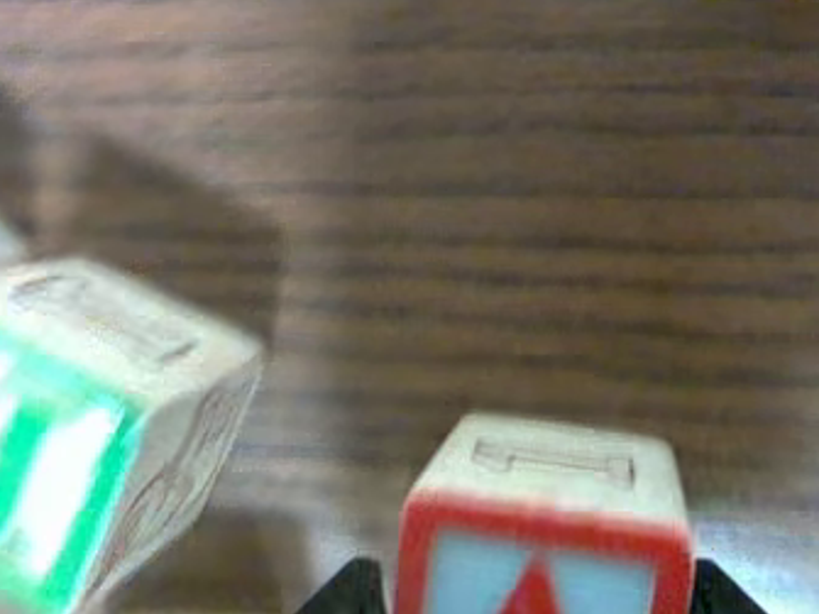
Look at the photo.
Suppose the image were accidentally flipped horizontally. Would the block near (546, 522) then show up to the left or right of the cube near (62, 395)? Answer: Left.
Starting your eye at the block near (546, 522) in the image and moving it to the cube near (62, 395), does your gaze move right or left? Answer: Left.
